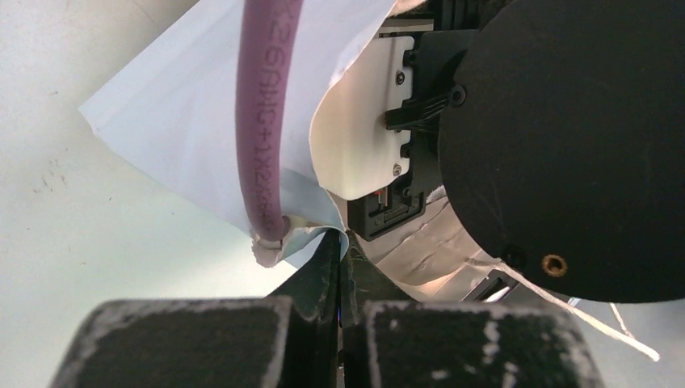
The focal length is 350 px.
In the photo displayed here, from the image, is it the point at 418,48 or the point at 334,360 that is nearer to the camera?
the point at 334,360

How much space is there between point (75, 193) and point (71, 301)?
0.094 metres

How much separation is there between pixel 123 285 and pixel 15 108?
19.2 centimetres

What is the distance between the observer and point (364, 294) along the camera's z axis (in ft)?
0.262

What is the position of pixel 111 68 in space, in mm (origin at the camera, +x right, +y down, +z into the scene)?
(-236, -128, 348)

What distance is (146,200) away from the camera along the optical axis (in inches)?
12.87

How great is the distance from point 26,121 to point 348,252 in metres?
0.367

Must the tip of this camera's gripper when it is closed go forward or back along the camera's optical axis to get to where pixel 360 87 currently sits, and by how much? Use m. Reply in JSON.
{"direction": "back", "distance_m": 0.039}

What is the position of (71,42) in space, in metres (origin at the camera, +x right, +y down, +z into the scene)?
(-0.273, -0.153, 0.344)

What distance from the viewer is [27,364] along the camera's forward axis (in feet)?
0.899

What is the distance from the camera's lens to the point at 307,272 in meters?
0.097

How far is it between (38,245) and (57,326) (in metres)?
0.071

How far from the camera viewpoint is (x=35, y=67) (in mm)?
329

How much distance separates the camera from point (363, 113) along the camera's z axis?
115 millimetres

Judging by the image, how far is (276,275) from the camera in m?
0.343

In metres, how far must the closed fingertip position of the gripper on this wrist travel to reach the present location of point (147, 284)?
0.246

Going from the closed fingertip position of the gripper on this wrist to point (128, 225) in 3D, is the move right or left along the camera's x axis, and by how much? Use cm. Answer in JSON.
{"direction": "left", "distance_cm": 19.7}

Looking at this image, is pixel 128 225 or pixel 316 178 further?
pixel 128 225

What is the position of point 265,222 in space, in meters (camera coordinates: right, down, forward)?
(-0.022, 0.008, 0.098)

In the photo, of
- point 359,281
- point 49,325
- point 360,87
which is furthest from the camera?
point 49,325

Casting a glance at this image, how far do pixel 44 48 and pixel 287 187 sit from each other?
1.263 ft

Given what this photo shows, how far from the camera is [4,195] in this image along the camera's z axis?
29.7 cm

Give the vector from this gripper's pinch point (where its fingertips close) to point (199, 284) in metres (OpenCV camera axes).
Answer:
(-0.133, 0.065, 0.172)

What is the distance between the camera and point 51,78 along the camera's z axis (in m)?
0.330

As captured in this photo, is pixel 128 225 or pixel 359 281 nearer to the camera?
pixel 359 281

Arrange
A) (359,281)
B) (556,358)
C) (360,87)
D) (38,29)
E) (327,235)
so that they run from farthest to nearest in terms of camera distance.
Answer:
(38,29), (327,235), (360,87), (359,281), (556,358)
